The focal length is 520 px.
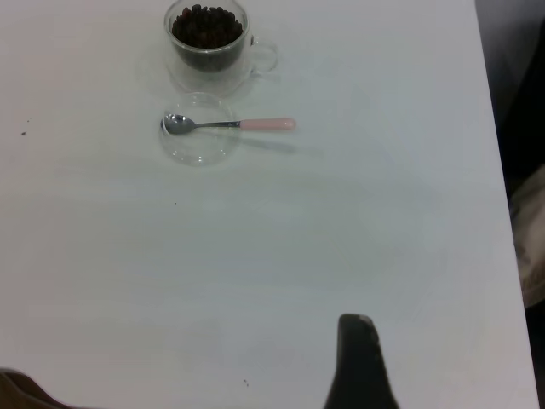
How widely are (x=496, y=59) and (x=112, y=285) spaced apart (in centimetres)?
83.5

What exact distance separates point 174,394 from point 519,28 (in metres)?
0.85

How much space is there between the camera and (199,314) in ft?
1.53

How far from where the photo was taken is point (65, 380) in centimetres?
43.6

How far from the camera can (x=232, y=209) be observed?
52.2cm

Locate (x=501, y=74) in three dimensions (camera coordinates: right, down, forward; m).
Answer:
(0.448, -0.259, 1.006)

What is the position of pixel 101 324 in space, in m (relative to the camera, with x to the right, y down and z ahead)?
(-0.147, 0.102, 0.461)

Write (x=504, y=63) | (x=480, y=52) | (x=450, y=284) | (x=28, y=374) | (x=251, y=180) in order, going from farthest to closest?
(x=504, y=63), (x=480, y=52), (x=251, y=180), (x=450, y=284), (x=28, y=374)

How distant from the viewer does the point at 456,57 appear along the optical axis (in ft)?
2.09

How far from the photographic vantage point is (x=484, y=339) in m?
0.47

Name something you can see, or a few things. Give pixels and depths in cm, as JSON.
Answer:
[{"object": "coffee cup", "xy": [209, 42], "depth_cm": 54.5}]

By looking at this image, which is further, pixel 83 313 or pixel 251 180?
pixel 251 180

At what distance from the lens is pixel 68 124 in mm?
564

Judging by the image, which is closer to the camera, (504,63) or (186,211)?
(186,211)

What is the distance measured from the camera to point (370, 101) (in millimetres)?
597

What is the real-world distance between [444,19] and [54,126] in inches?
19.38

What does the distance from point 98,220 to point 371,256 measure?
0.883 feet

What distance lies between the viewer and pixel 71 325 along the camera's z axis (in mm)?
459
